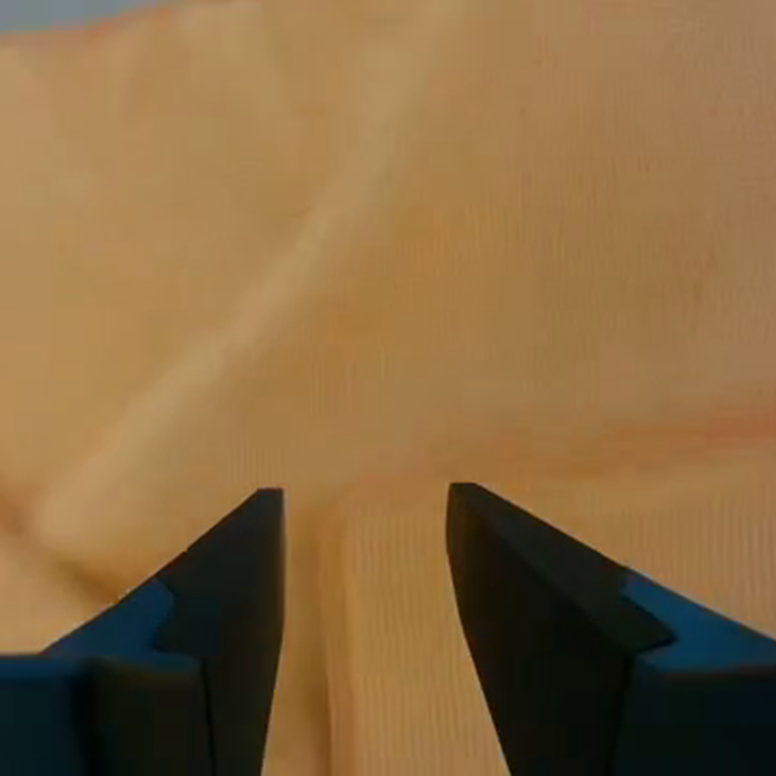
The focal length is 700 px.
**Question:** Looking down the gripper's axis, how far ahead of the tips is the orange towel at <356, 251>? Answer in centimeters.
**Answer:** 7.2 cm

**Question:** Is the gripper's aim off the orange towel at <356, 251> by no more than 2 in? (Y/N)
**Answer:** Y

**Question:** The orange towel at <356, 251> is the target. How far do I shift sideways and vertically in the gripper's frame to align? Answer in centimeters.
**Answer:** 0.4 cm right and 3.1 cm up

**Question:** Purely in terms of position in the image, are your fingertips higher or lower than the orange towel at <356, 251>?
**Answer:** lower

